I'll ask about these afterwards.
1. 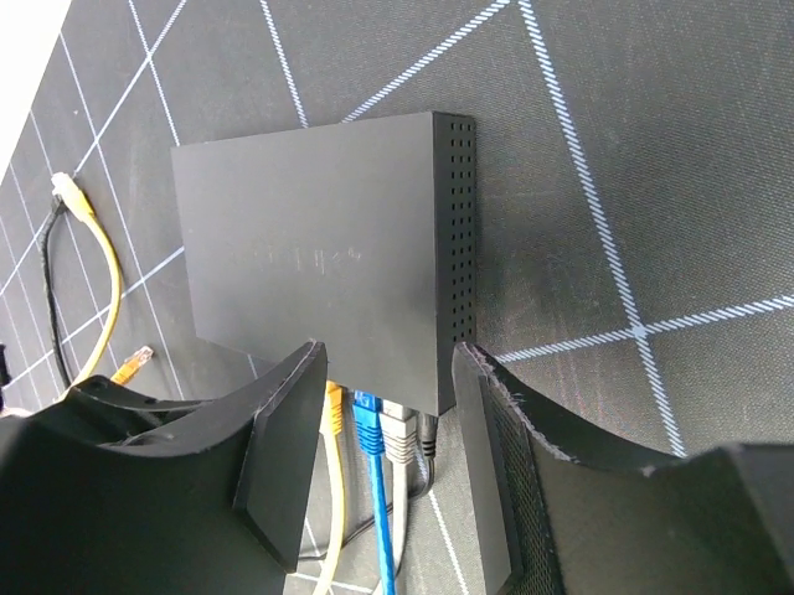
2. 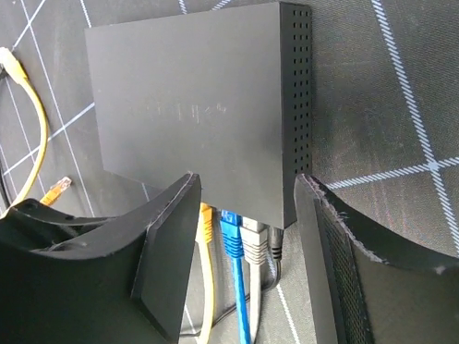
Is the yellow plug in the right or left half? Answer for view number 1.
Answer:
Left
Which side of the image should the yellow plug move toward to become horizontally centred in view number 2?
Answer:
Right
